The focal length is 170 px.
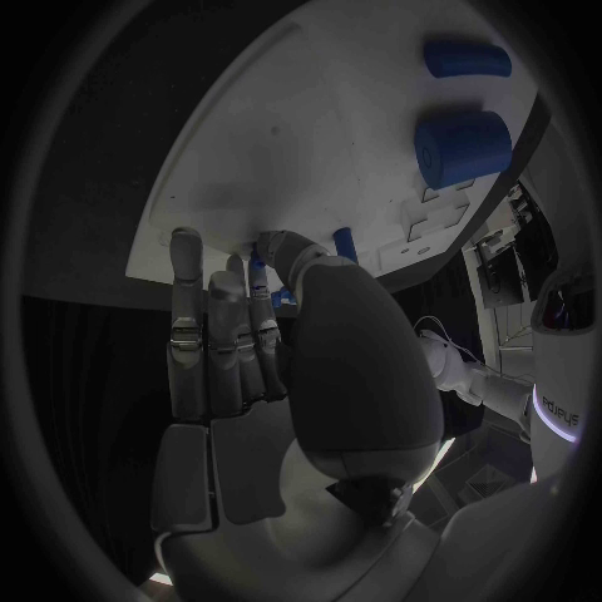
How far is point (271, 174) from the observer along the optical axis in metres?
0.073

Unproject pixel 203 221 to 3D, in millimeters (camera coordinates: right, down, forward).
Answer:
(-55, -37, 87)

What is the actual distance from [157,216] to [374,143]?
12.5cm

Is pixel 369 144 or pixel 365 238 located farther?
pixel 365 238

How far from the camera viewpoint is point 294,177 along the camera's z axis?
7.8cm

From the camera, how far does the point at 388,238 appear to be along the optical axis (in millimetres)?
189

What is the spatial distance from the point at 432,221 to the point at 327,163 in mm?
133

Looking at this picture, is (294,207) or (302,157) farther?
(294,207)

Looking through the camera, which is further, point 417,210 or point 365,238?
point 365,238

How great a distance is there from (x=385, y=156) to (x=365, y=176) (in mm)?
18

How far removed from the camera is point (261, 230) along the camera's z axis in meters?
0.112

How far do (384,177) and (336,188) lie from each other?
44 millimetres

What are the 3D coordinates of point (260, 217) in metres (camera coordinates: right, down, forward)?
(-0.023, -0.042, 0.100)

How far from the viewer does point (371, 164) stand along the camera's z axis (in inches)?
3.51

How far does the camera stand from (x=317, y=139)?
0.198 ft

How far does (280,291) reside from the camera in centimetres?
28.0

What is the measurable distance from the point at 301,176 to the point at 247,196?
1.17 inches

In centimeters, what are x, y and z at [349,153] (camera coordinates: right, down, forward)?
(2.6, -5.8, 6.9)

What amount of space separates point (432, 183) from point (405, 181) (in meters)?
0.041

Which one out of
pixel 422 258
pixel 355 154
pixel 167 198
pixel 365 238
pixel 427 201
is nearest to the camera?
pixel 167 198

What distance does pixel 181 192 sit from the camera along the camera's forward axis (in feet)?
0.204

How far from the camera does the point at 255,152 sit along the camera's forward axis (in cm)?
5.9

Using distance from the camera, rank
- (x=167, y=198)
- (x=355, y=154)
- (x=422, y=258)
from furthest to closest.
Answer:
(x=422, y=258) → (x=355, y=154) → (x=167, y=198)
